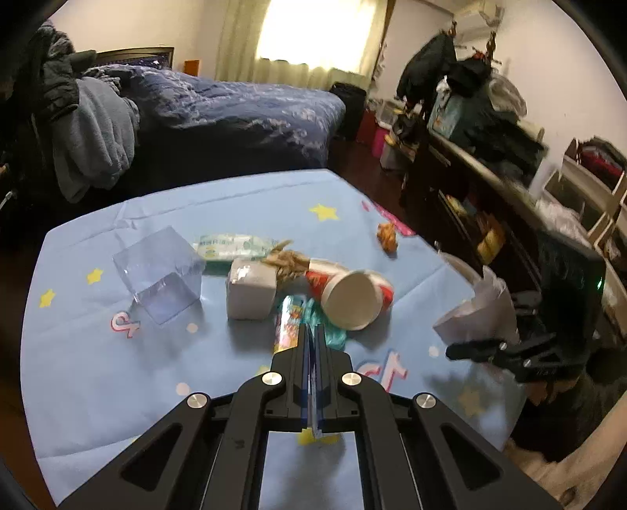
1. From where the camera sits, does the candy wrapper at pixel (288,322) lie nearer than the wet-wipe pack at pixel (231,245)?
Yes.
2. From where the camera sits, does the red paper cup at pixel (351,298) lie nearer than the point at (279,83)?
Yes.
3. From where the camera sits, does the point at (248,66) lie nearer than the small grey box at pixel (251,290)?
No.
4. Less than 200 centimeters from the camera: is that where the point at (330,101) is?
Yes.
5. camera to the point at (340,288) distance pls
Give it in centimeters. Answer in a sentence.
The z-distance from the camera to the point at (340,288) is 19.7 centimeters.
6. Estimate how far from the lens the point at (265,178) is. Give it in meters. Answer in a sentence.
In this image, the depth of the point at (265,178) is roughly 0.405 meters.
